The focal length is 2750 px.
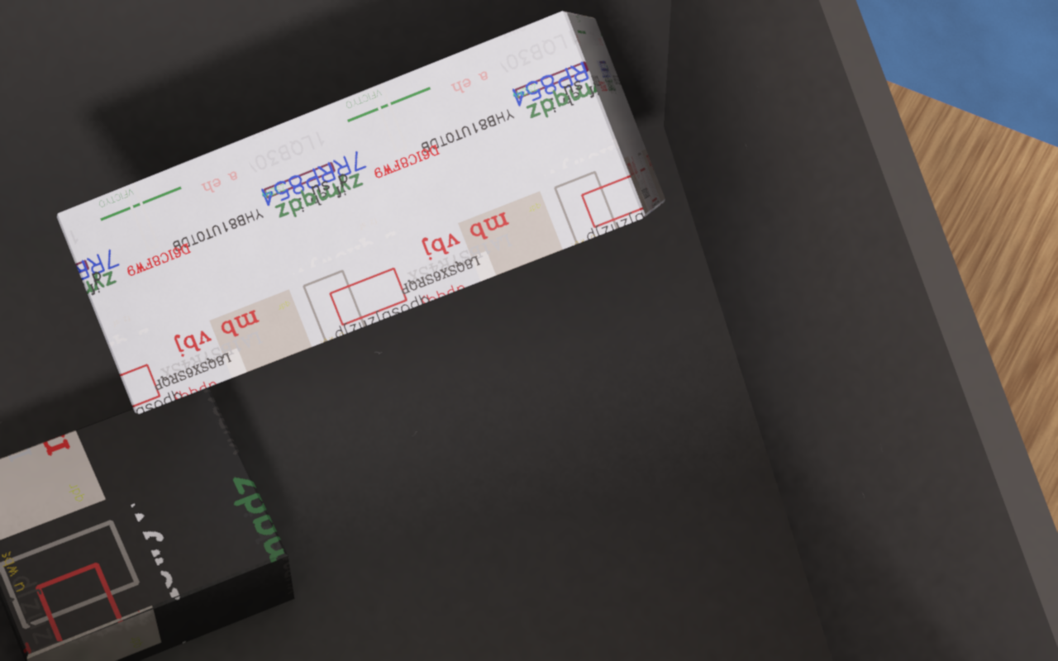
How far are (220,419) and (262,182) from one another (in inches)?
4.30

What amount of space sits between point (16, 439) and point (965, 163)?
34.1 centimetres

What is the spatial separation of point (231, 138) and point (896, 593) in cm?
29.7

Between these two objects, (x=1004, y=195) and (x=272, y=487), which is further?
(x=1004, y=195)

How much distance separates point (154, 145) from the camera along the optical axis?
91.9 centimetres

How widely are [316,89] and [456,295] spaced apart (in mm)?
84

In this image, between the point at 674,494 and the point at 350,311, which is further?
the point at 674,494

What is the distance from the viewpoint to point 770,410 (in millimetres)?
877

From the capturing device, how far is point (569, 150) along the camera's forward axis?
0.778 meters

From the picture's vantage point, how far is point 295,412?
0.905m

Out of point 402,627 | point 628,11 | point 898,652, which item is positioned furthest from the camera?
point 628,11

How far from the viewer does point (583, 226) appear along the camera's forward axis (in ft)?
2.558

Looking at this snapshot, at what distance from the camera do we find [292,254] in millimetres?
790

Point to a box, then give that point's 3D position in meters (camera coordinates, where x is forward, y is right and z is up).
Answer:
(363, 209), at (0.786, -0.047, 0.035)

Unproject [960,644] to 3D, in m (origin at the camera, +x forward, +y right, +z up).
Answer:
(0.696, 0.109, -0.080)

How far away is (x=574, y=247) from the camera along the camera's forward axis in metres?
0.942

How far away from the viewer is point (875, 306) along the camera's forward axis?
719mm

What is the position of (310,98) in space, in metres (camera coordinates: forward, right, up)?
(0.917, -0.073, 0.077)
